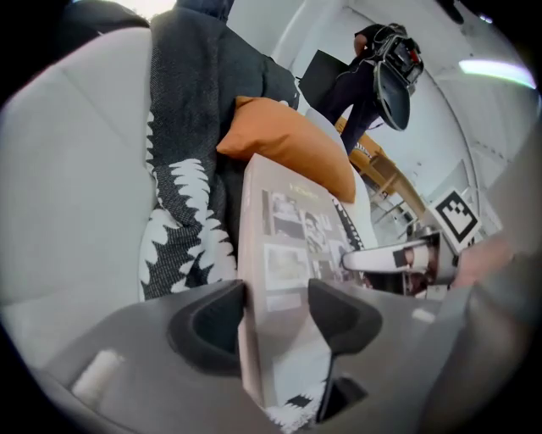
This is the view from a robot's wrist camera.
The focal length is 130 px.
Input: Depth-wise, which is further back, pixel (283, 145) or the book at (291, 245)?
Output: It would be pixel (283, 145).
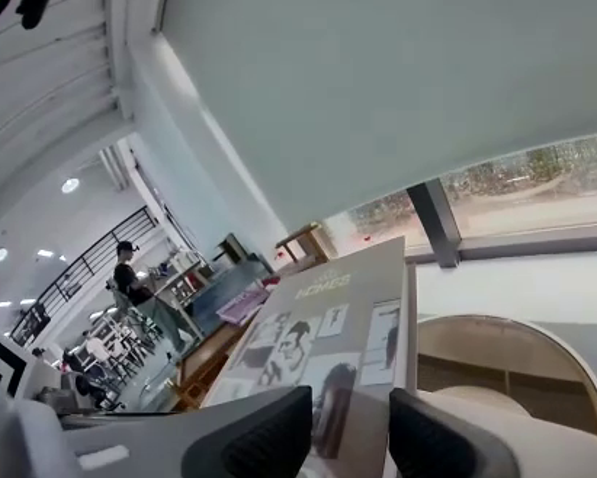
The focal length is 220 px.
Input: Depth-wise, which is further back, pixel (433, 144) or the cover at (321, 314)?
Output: It would be pixel (433, 144).
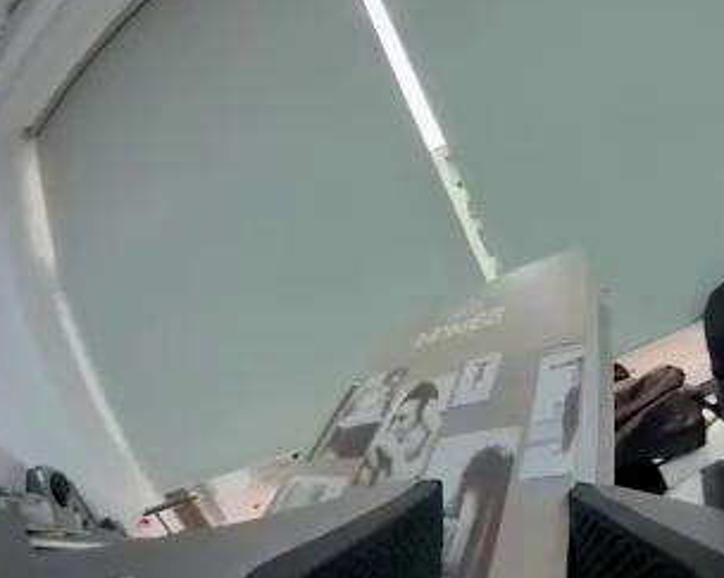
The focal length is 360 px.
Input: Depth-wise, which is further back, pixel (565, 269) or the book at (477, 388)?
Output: It would be pixel (565, 269).
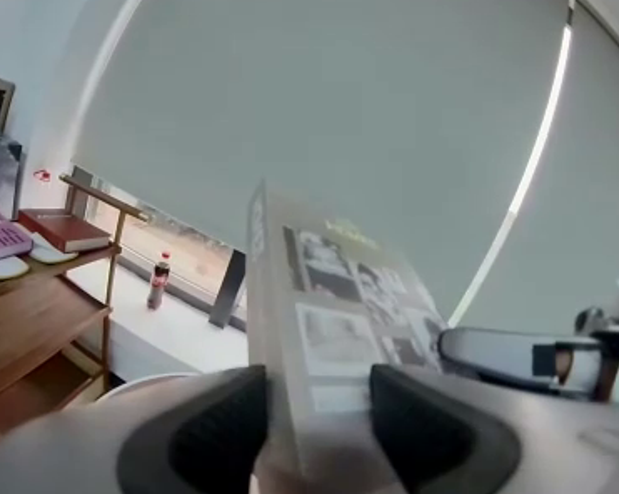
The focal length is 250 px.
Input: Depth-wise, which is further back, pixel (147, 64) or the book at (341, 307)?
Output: It would be pixel (147, 64).
